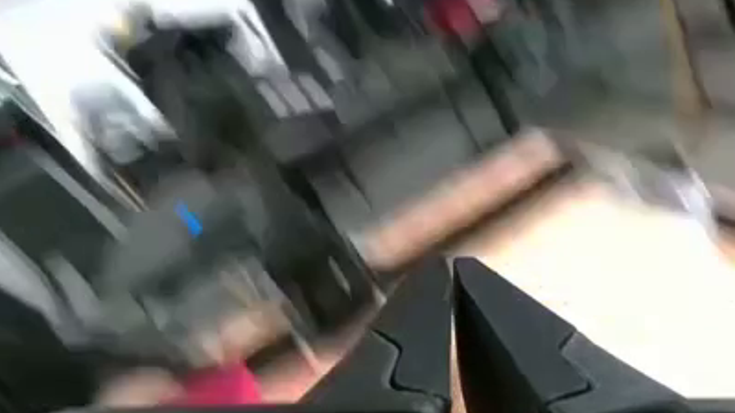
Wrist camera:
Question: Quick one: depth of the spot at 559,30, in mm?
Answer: The camera is separated from the spot at 559,30 by 3556 millimeters.

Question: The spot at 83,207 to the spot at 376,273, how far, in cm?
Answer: Going straight from the spot at 83,207 to the spot at 376,273 covers 157.3 centimeters.

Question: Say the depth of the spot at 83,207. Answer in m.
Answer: The spot at 83,207 lies at roughly 2.036 meters from the camera.

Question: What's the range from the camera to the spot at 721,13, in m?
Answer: The spot at 721,13 sits 3.315 meters from the camera.

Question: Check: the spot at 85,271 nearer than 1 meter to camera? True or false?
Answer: False.

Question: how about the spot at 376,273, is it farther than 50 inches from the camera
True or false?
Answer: False.

